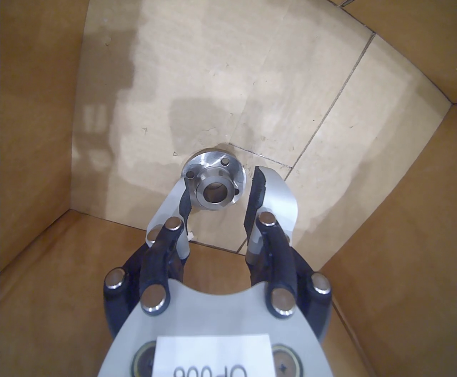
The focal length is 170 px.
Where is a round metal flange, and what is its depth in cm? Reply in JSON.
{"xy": [215, 174], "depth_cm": 13.2}
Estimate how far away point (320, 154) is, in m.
0.141
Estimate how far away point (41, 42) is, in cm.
7.5
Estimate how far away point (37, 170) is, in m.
0.102
